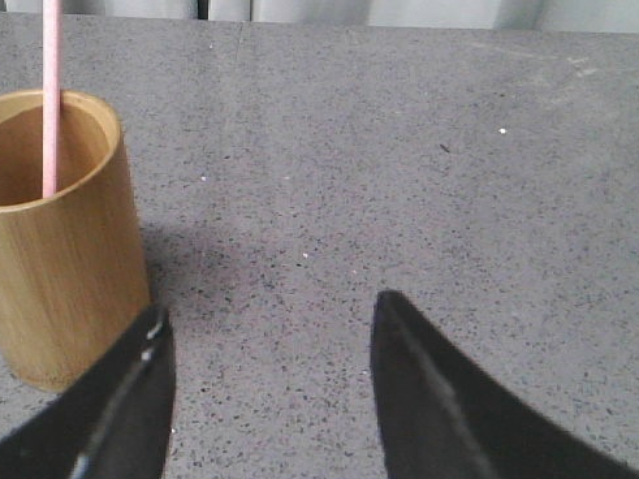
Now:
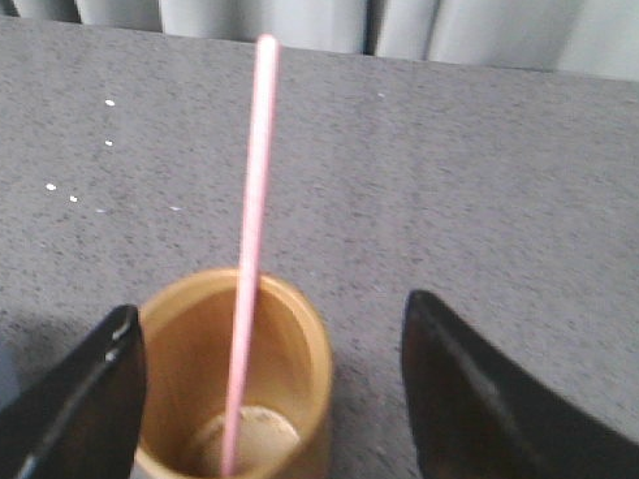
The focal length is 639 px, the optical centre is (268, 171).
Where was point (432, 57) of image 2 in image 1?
[256, 19]
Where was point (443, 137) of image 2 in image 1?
[263, 72]
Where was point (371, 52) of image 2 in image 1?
[203, 18]
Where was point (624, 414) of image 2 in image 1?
[405, 242]
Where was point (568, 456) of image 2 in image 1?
on the gripper
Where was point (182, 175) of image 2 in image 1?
hidden
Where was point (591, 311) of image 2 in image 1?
[381, 178]
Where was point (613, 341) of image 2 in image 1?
[398, 195]
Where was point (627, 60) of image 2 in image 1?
[414, 14]
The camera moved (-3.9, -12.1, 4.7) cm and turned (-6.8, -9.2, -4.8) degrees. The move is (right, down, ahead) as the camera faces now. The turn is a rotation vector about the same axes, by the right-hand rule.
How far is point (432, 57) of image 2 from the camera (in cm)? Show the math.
Same point in image 1: (256, 19)
Lens distortion: small
Corrected for the turn = (256, 19) rotated by (6.8, 9.2, 4.8) degrees = (377, -62)
Shift in y = -62 - 57 = -119 px
Pixels from centre = -62 - 171 = -233 px
Depth = (focal length · move down - pixels from centre · move ahead) / shift = (639 · (-12.1) - (-233) · 4.7) / (-119) = (-7731.9 - (-1095.1)) / (-119) = -6636.8 / (-119) = 55.8 cm
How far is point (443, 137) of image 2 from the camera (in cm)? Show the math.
Same point in image 1: (263, 72)
Lens distortion: small
Corrected for the turn = (263, 72) rotated by (6.8, 9.2, 4.8) degrees = (380, -5)
Shift in y = -5 - 137 = -142 px
Pixels from centre = -5 - 171 = -176 px
Depth = (focal length · move down - pixels from centre · move ahead) / shift = (639 · (-12.1) - (-176) · 4.7) / (-142) = (-7731.9 - (-827.2)) / (-142) = -6904.7 / (-142) = 48.6 cm
